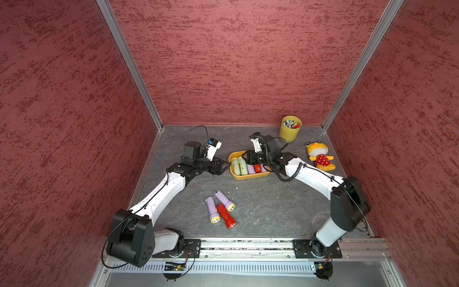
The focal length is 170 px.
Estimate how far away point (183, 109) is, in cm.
115.8
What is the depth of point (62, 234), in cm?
56.3
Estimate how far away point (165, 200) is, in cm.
50.1
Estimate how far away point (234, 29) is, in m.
0.78
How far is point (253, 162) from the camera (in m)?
0.78
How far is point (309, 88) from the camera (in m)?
1.03
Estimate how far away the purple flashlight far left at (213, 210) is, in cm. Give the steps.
Edge pixels: (210, 196), (216, 223)
Actual size ≈ 12.8 cm
Size in pixels = √((216 - 210)² + (223 - 196)²) = 28 px
Distance = focal length · actual size / size in pixels = 170 · 12.8 / 28 = 77.7 cm
